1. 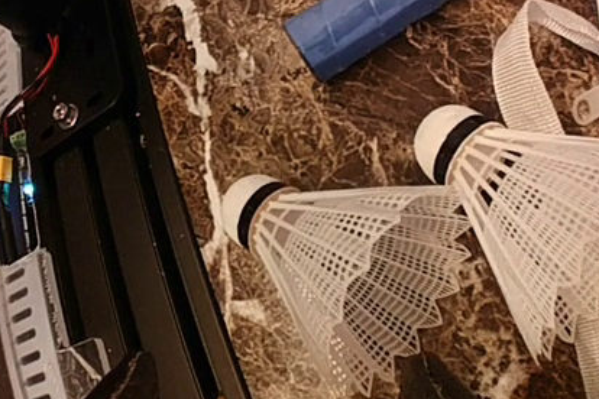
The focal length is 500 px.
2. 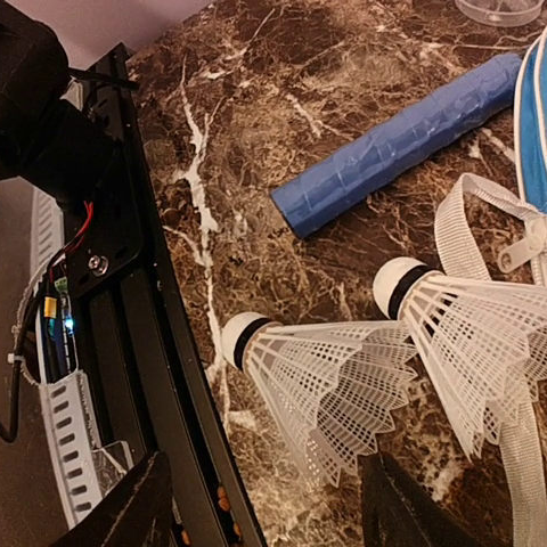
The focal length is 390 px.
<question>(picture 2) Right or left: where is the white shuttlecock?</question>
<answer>Right.</answer>
